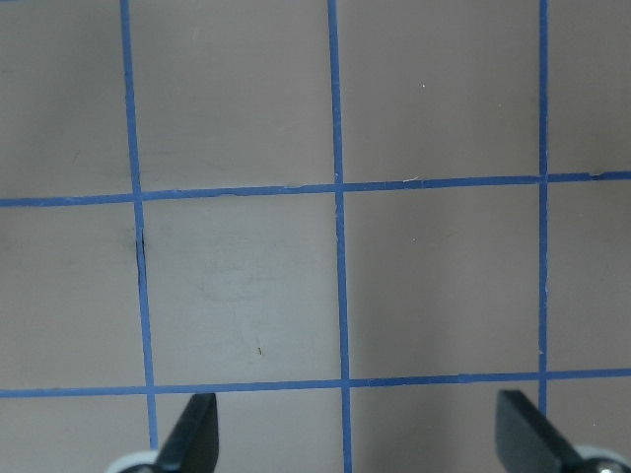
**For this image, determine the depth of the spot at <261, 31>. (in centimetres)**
That's 52.8 centimetres.

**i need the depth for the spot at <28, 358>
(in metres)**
0.561 metres or so.

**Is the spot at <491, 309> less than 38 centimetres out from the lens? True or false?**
false

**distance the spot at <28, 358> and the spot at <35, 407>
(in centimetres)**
Approximately 6.3 centimetres.

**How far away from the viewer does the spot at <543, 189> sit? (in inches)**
21.2 inches or so.

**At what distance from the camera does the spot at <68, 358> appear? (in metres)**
It's roughly 0.560 metres from the lens.

